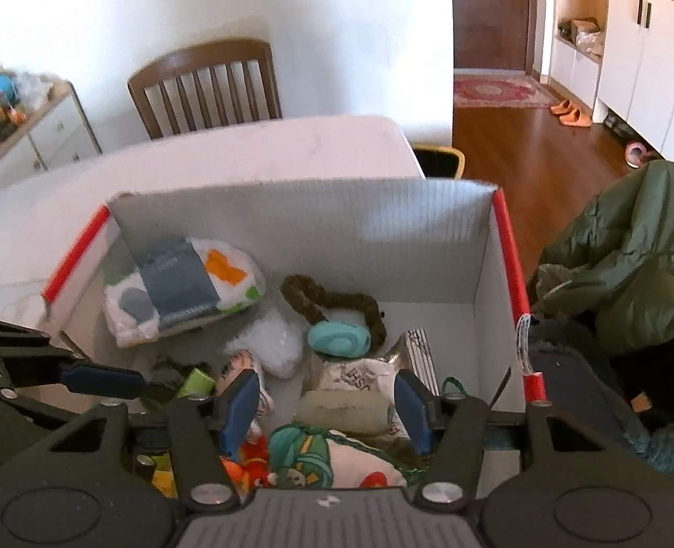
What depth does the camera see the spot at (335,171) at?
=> 432 mm or so.
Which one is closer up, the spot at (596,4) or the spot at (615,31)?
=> The spot at (615,31) is nearer.
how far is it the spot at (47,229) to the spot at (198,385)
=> That's roughly 422 mm.
